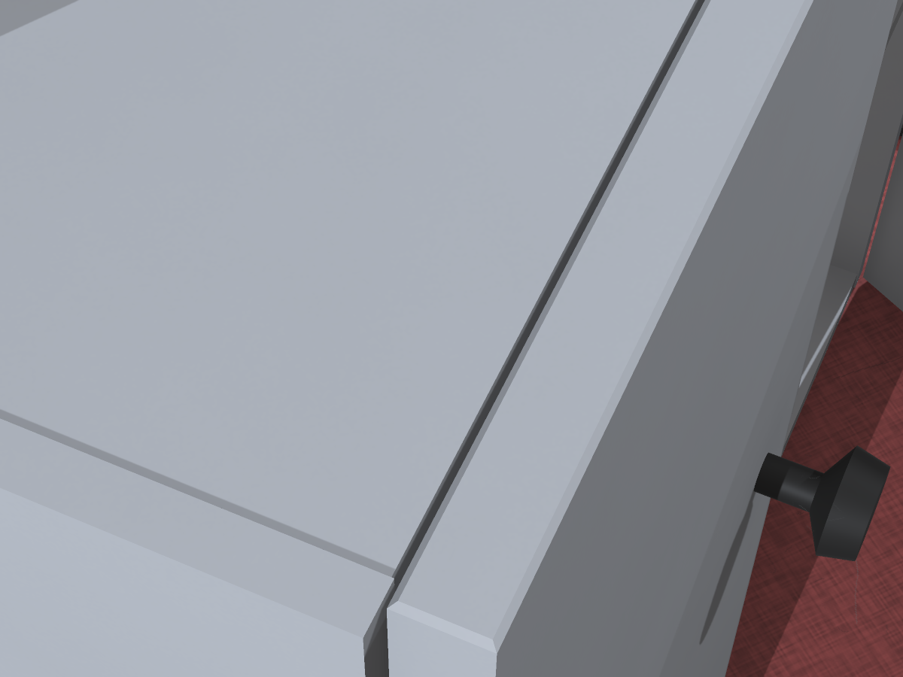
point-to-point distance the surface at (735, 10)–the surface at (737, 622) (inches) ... 14.1
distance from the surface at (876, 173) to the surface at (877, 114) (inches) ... 1.2
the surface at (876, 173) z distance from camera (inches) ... 30.3
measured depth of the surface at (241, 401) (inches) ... 10.5
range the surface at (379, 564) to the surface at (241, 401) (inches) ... 1.1
